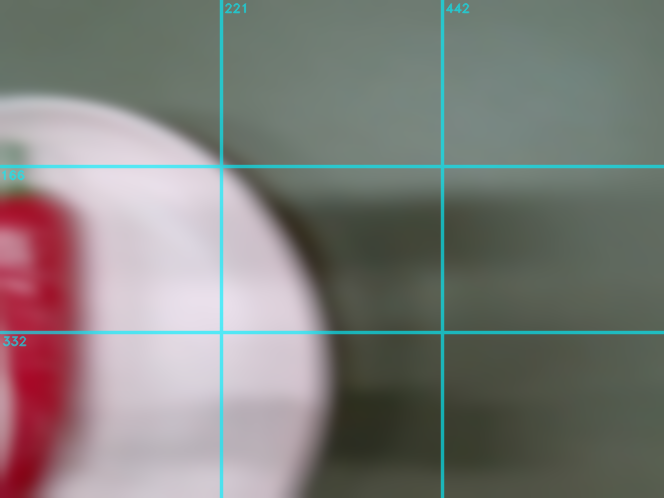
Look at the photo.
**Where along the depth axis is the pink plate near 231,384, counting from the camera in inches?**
Approximately 9.7 inches.

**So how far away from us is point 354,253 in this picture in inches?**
9.4 inches, roughly.

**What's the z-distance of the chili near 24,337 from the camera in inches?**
Somewhere near 9.5 inches.

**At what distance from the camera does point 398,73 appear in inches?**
Looks like 9.0 inches.

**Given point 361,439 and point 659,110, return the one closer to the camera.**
The closer one is point 659,110.

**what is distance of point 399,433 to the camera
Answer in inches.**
I'd estimate 9.6 inches.

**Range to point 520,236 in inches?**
Looks like 8.9 inches.

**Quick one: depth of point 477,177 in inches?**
The depth is 8.9 inches.

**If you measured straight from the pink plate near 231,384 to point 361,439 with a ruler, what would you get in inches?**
It's about 2.3 inches.

